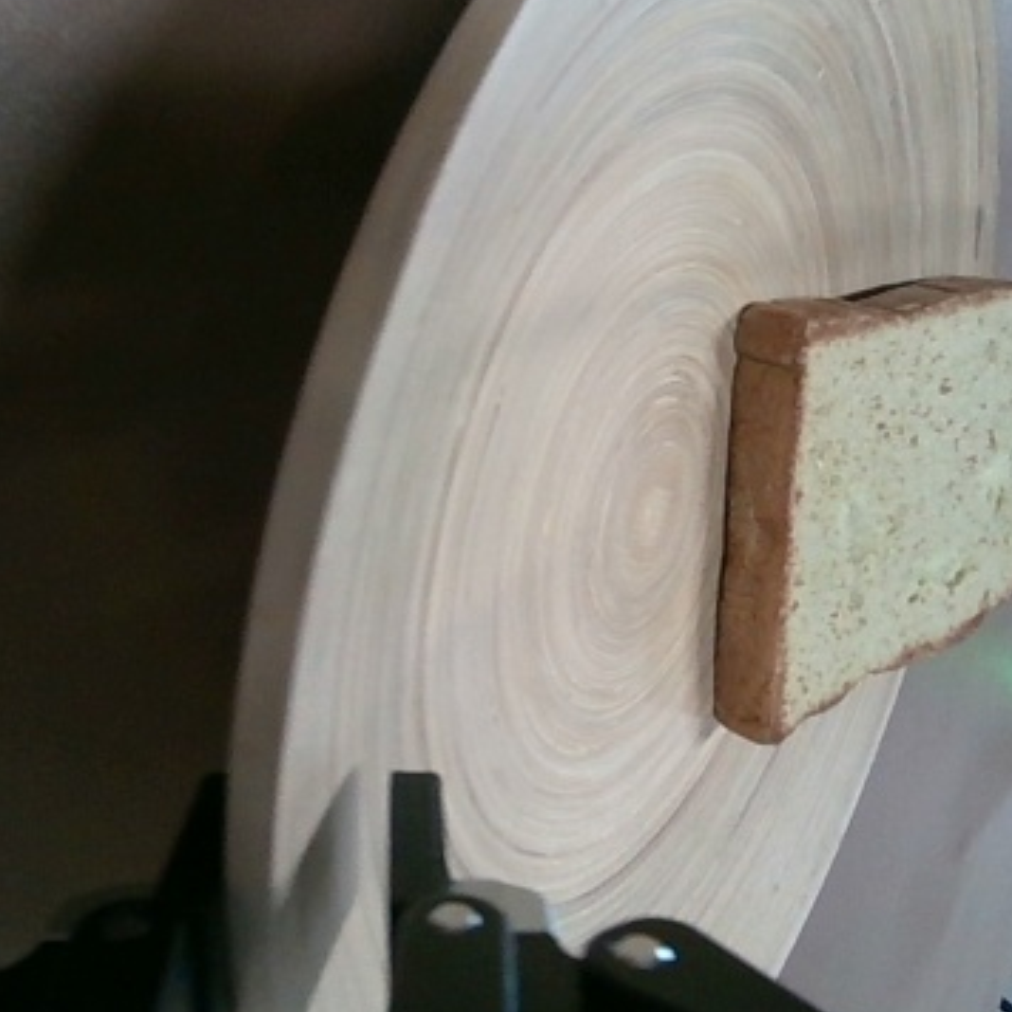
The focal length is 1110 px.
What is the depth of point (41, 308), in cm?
14.5
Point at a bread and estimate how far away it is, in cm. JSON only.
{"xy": [896, 498], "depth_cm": 28.4}
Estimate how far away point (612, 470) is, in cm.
22.2
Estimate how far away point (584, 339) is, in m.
0.202
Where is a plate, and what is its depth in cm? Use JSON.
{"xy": [615, 442], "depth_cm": 22.1}
